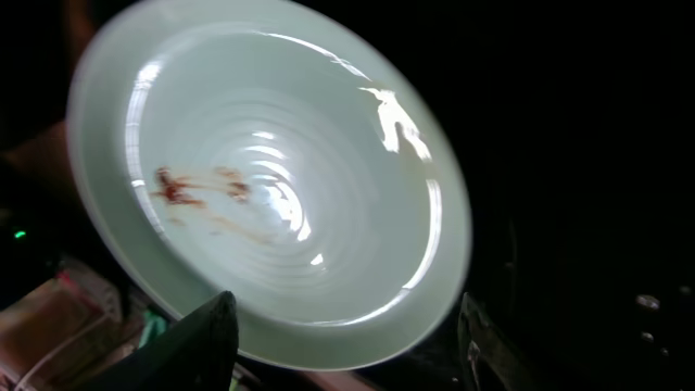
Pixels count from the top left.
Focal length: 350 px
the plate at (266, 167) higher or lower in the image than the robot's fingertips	higher
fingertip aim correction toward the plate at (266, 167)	37mm left, 13mm up
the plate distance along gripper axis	86mm
